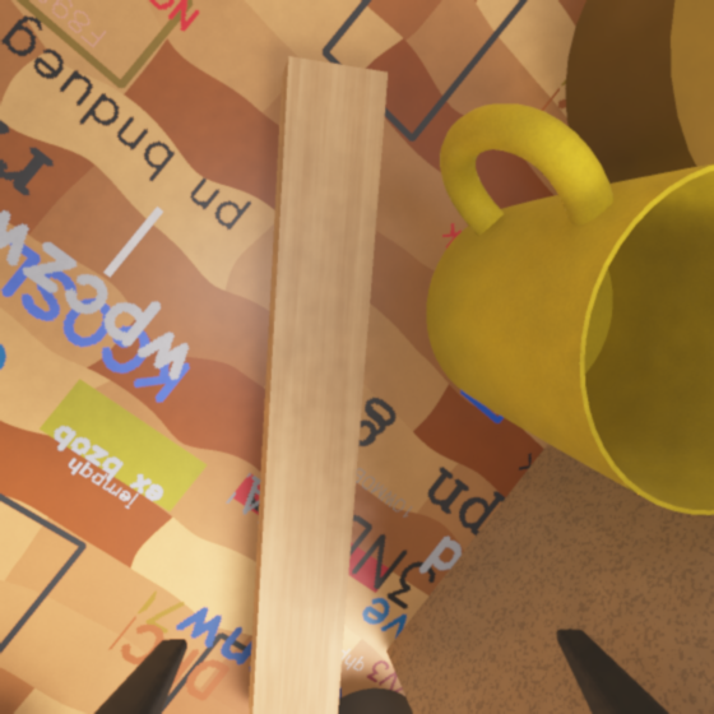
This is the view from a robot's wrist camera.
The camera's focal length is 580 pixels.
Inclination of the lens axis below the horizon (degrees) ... 73 deg
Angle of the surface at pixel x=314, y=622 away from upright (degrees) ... 90 deg
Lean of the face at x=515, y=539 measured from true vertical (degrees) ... 0 deg
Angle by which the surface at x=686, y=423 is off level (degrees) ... 90 deg
